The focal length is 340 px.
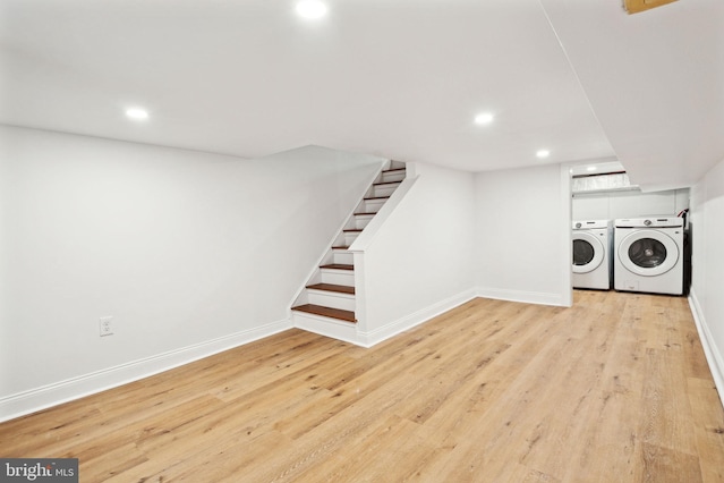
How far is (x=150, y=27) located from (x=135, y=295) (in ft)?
6.57

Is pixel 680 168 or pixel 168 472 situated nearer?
pixel 168 472

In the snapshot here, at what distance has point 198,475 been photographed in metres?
1.50

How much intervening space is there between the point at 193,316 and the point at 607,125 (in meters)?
3.00

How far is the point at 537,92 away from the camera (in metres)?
1.79

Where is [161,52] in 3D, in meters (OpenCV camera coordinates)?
(-0.74, -0.70, 1.26)

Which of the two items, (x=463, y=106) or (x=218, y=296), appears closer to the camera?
(x=463, y=106)

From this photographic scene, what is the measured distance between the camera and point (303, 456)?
1.61 meters

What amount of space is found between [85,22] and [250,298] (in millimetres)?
2485

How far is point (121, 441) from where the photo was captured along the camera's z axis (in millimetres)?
1770

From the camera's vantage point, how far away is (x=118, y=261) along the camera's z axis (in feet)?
7.88

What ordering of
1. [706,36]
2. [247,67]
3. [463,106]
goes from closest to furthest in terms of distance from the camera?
[706,36]
[247,67]
[463,106]

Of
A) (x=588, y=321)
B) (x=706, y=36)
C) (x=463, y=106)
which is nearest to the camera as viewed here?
(x=706, y=36)

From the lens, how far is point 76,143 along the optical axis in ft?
7.25

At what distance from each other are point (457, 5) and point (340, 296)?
2779 millimetres

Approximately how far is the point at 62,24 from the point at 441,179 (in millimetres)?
3615

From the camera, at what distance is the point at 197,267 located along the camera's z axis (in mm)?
2837

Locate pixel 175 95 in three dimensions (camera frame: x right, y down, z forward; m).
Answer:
(-0.91, -0.71, 1.67)

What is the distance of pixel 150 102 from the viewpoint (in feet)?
5.72

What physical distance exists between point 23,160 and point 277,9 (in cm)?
202

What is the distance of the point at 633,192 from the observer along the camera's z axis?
17.9ft

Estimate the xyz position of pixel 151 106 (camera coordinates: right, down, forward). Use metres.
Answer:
(-1.10, -0.71, 1.79)

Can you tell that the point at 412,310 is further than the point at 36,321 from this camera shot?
Yes
